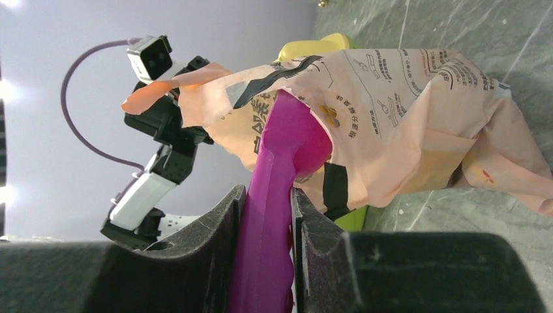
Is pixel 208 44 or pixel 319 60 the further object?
pixel 208 44

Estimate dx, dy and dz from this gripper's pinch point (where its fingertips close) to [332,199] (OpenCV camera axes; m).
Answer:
(0.036, 0.008, 0.022)

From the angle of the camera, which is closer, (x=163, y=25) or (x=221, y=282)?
(x=221, y=282)

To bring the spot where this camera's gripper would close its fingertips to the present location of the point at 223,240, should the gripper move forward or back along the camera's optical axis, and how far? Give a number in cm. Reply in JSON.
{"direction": "back", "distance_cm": 6.5}

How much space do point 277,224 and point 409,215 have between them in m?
0.283

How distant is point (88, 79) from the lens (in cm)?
81.6

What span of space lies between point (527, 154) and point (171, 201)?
911 mm

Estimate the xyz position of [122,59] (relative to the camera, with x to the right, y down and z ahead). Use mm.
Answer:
(-464, -279, 821)

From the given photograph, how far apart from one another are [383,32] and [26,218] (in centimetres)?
111.8

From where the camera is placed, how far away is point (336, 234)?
0.272 feet

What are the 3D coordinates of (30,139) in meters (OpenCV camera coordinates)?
(-0.742, -0.047, 0.827)

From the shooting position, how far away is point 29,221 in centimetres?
87.4

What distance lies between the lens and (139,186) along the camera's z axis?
50.9 cm

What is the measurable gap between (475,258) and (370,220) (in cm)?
41.7

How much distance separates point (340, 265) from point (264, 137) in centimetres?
12.7

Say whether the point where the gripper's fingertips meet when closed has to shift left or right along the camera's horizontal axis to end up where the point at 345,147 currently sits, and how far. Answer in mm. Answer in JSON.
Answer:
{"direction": "right", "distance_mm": 47}

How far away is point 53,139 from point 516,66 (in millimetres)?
1065

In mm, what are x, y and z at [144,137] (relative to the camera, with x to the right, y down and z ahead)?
(-424, -53, 871)

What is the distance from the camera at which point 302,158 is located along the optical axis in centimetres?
16.4

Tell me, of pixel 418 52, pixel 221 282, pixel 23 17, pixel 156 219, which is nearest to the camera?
pixel 221 282

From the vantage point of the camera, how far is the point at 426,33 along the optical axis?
0.354 meters

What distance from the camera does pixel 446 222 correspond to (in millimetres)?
289

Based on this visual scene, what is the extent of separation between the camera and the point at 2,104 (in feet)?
2.636

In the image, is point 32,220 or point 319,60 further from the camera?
point 32,220

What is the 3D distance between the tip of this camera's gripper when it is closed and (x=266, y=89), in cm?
8.5

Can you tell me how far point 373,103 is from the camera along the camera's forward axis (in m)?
0.203

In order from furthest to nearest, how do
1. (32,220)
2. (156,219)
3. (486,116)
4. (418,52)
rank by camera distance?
1. (32,220)
2. (156,219)
3. (418,52)
4. (486,116)
